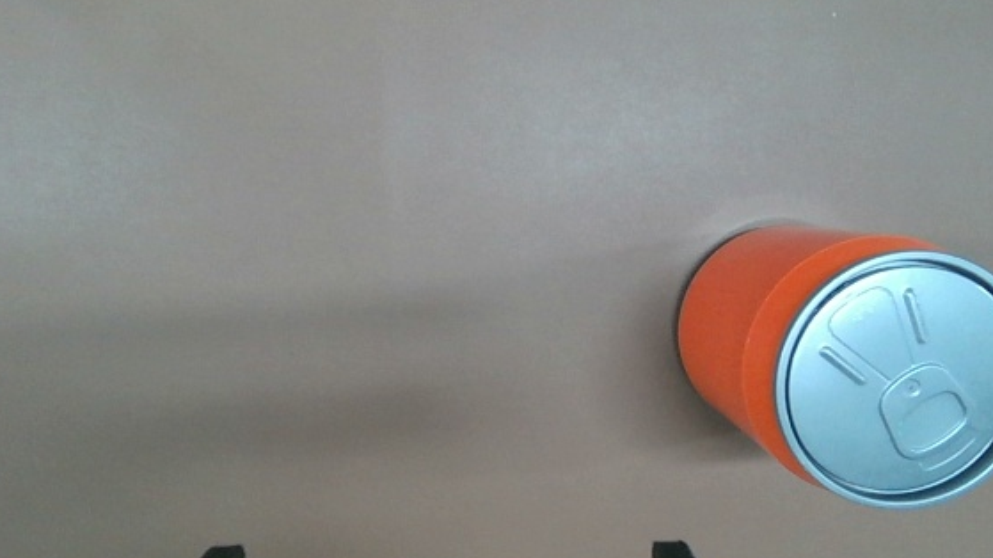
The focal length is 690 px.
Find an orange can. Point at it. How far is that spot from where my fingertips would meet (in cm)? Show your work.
Where the fingertips would meet: pixel (451, 553), depth: about 16.4 cm
Orange can: pixel (873, 358), depth: about 43.6 cm
Forward = object depth - fingertip depth = 43.6 - 16.4 = 27.2 cm
Right of the fingertips: about 25.1 cm
Down from the fingertips: about -2.5 cm
Straight-line distance = sqrt(forward^2 + right^2 + down^2) = sqrt(27.2^2 + 25.1^2 + (-2.5)^2) = 37.1 cm
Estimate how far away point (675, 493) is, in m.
0.657
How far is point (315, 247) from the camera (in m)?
0.619
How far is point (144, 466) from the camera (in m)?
0.651
